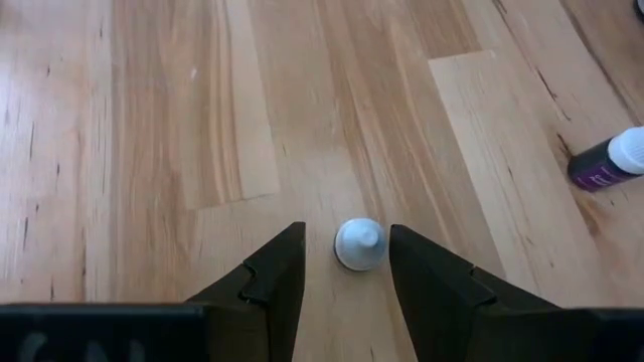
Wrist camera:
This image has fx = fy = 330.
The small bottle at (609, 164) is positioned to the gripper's right.
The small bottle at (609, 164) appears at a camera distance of 12.8 cm.
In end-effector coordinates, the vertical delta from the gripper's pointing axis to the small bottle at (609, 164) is 1.9 cm up.
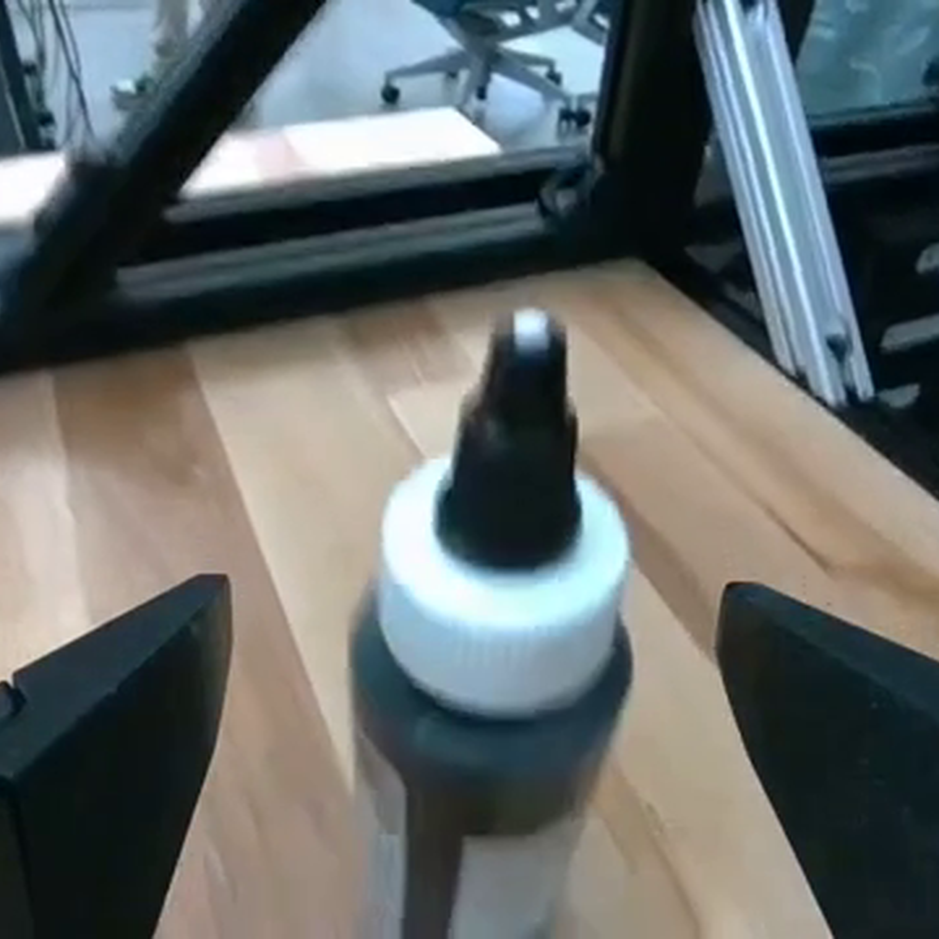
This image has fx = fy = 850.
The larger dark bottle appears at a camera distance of 8.0 cm.
